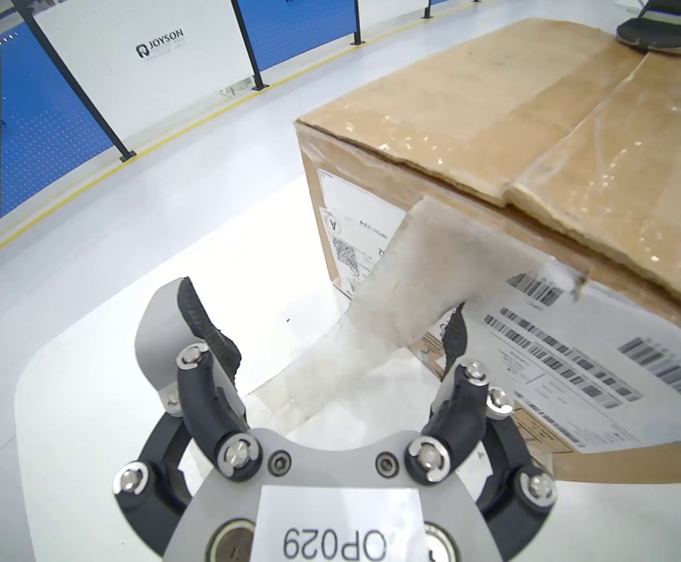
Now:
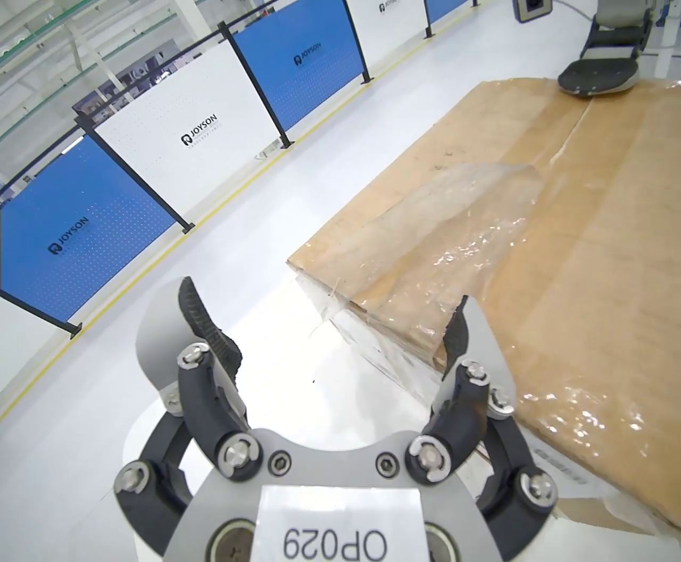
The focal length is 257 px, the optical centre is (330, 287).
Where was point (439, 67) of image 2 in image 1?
[432, 50]
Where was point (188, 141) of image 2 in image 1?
[144, 53]
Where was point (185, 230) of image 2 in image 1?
[123, 157]
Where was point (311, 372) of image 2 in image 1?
[285, 309]
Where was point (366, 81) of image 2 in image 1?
[356, 42]
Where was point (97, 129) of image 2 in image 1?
[36, 16]
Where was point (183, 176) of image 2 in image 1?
[131, 94]
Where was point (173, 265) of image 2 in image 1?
[103, 195]
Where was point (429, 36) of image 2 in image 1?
[426, 17]
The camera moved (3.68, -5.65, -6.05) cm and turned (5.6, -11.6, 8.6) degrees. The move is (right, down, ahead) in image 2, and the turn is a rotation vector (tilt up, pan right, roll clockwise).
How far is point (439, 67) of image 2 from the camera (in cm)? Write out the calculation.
In image 1: (432, 50)
Lens distortion: too large to triangulate
Depth by eye ~ 247.7 cm
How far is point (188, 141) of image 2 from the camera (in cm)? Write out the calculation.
In image 1: (144, 53)
Lens distortion: too large to triangulate
Depth by eye ~ 231.3 cm
